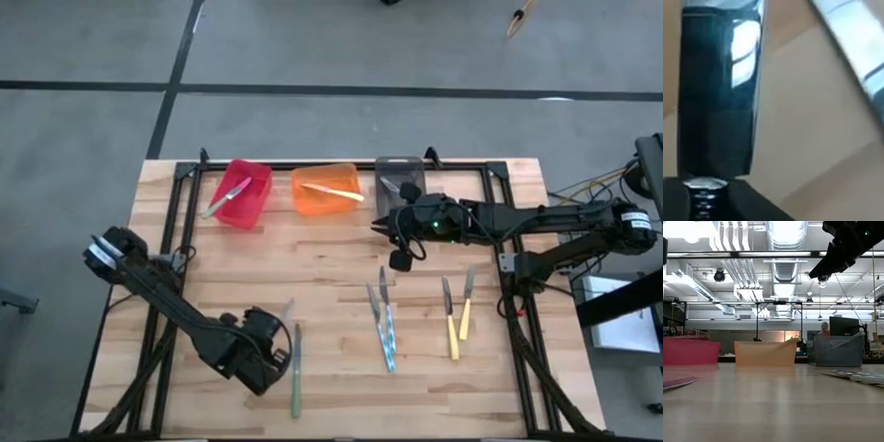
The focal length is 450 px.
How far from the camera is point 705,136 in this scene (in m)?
0.097

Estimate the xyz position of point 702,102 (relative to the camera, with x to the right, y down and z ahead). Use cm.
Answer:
(-1.5, -0.2, 9.7)

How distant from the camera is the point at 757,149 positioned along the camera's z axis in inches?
6.07

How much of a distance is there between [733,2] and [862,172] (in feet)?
0.294

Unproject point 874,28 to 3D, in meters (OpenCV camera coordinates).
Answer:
(0.032, -0.027, 0.164)

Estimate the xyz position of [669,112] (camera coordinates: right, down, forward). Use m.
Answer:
(-0.034, 0.001, 0.146)

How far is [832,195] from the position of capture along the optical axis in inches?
6.37

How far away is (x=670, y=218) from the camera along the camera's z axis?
0.261ft

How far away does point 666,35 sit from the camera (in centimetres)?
14.5

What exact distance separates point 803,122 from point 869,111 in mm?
23

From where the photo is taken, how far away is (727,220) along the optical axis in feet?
0.311

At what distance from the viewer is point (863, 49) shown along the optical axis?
162 millimetres

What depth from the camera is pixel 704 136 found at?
97 millimetres

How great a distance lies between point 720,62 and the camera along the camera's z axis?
0.317 feet
